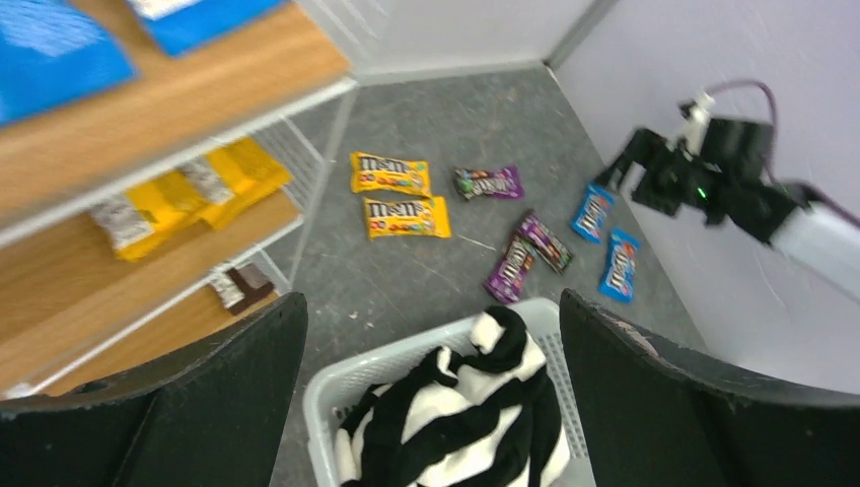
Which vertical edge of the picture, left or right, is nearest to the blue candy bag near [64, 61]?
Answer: Left
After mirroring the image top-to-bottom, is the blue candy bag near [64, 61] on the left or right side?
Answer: Left
